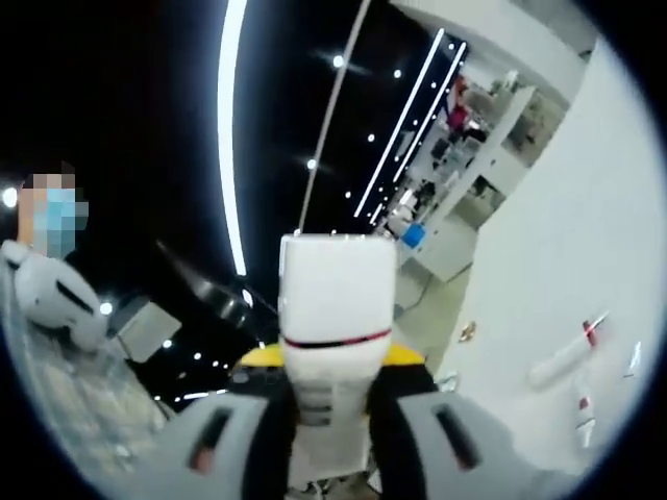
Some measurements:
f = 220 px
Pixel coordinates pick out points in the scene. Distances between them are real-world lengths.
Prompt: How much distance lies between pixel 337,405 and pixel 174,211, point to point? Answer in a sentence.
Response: The estimated distance from pixel 174,211 to pixel 337,405 is 2.46 m.

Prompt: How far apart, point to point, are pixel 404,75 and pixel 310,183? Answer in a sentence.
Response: As the crow flies, pixel 404,75 to pixel 310,183 is 2.88 m.

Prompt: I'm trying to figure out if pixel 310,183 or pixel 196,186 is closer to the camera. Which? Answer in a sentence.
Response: In the comparison between pixel 310,183 and pixel 196,186, the closer to the camera is pixel 196,186.

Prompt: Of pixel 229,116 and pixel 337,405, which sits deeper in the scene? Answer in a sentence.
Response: From the camera's viewpoint, the farther of pixel 229,116 and pixel 337,405 is pixel 229,116.

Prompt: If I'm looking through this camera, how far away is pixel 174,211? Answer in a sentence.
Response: The camera sees pixel 174,211 at a depth of 1.83 m.

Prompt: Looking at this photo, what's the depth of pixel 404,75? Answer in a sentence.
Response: Looking through the camera, pixel 404,75 is about 3.03 m away.

